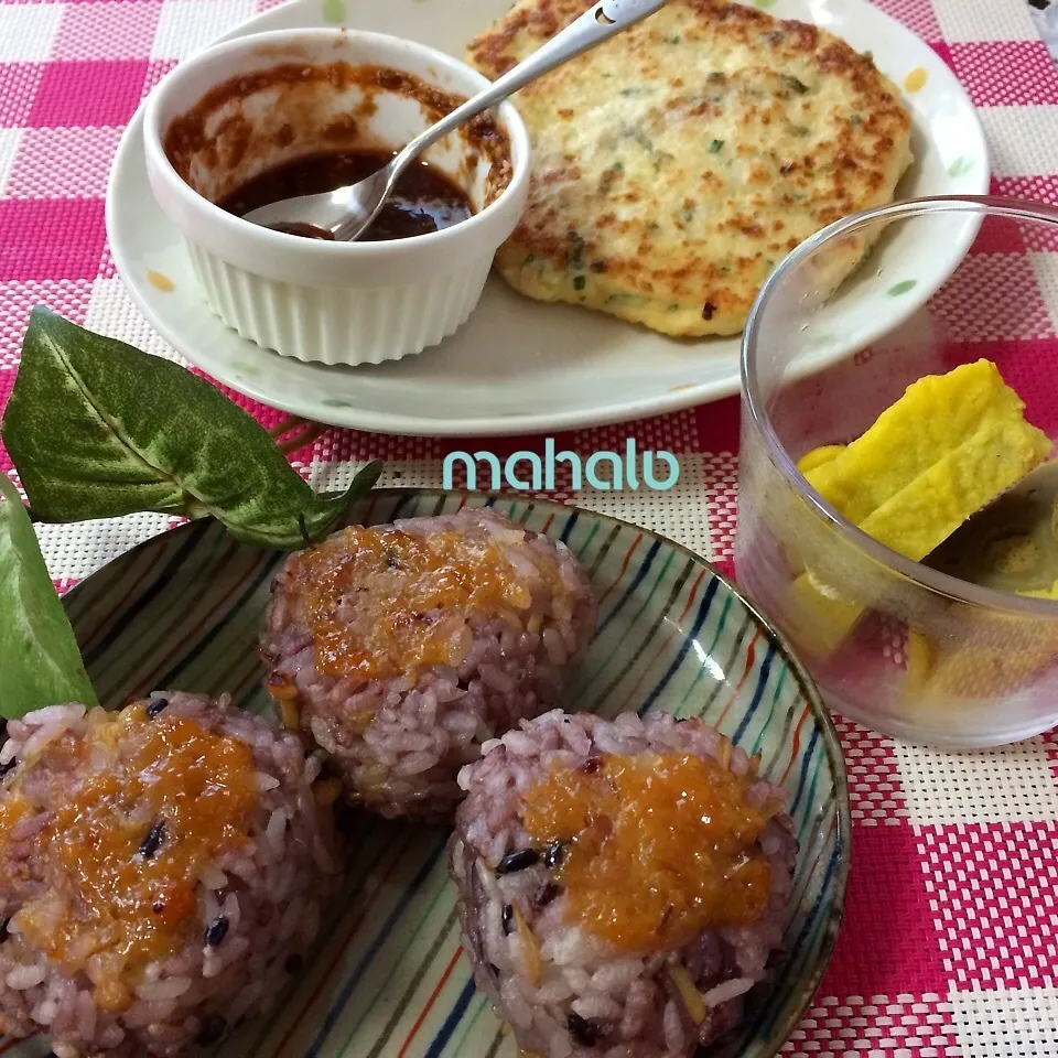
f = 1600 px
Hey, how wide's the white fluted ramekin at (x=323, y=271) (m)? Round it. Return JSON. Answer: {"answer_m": 0.08}
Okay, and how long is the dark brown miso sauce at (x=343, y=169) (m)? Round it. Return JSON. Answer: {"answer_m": 0.05}
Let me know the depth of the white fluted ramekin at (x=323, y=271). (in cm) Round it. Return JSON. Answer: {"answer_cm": 31}
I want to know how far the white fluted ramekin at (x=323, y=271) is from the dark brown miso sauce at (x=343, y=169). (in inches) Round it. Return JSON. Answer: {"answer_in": 2}
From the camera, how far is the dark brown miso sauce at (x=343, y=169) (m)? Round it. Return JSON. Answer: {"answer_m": 0.35}
